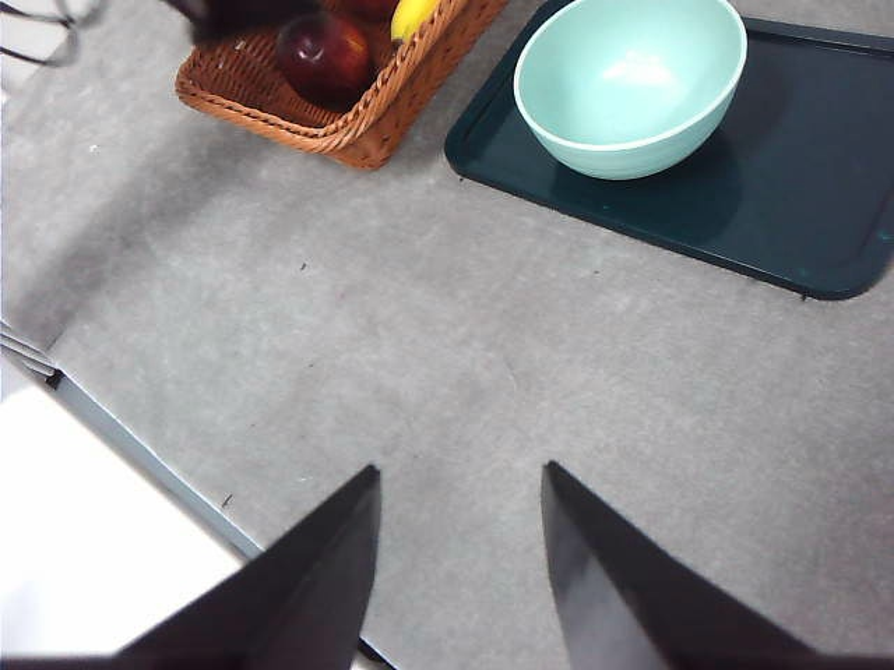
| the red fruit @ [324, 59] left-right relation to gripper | left |
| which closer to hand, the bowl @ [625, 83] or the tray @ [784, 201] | tray |
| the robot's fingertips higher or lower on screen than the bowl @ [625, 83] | lower |
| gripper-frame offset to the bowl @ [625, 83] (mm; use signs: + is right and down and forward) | [102, -75, 314] |
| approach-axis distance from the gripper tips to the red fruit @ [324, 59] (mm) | 357 |
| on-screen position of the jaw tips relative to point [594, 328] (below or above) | below |
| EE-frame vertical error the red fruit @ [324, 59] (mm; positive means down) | -90 |
